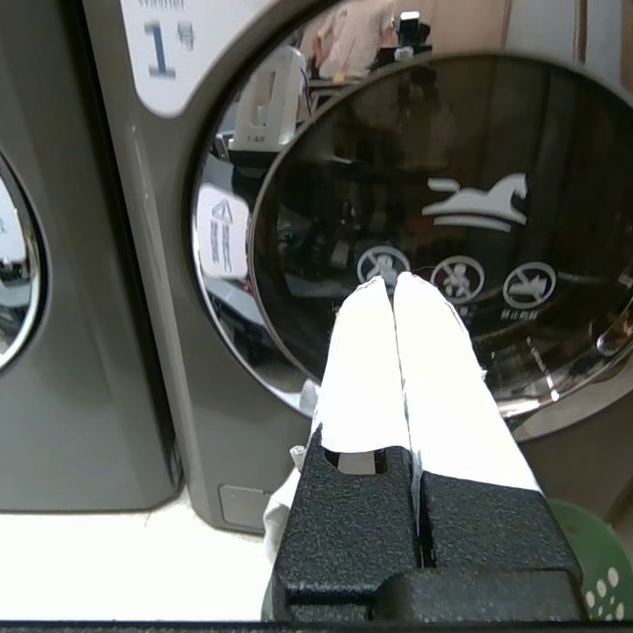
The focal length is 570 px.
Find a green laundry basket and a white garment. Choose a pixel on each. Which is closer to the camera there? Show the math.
Green laundry basket: pixel (609, 577), depth ≈ 66.4 cm
White garment: pixel (347, 36), depth ≈ 42.5 cm
Comparison: 42.5 < 66.4
Answer: white garment
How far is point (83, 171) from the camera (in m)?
0.565
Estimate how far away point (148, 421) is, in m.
0.824
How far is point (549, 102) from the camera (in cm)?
45.5
